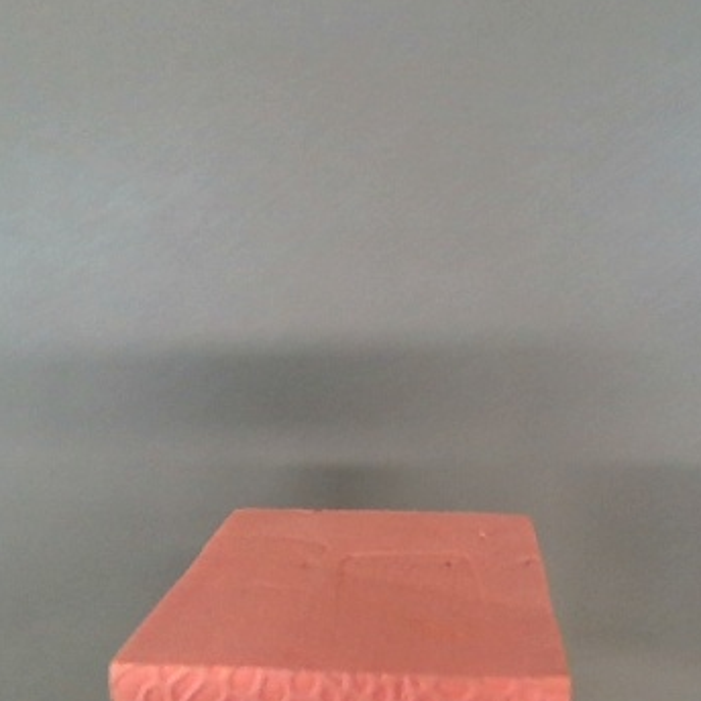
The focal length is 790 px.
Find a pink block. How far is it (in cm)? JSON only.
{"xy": [363, 655], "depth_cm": 9.9}
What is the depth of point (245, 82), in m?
0.264
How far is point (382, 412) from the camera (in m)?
0.273
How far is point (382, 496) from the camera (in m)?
0.278
